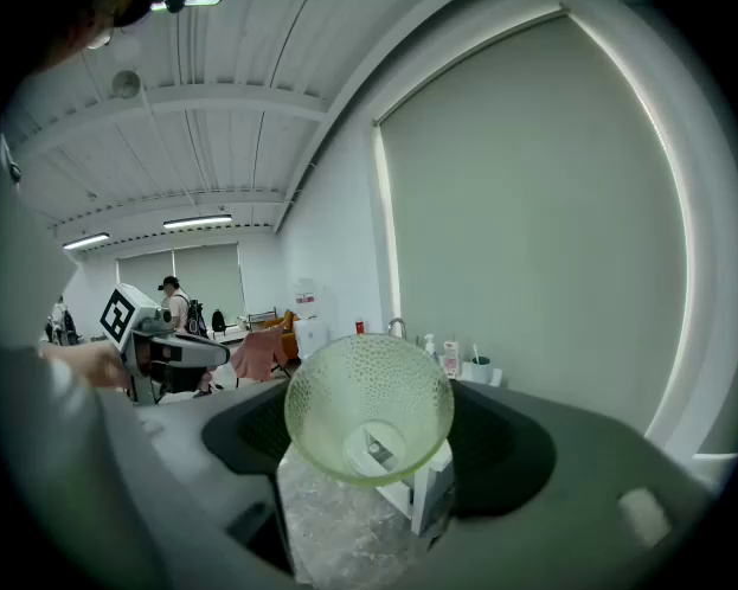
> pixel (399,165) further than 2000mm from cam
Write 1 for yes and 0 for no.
0
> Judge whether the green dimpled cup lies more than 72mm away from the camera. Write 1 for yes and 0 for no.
1
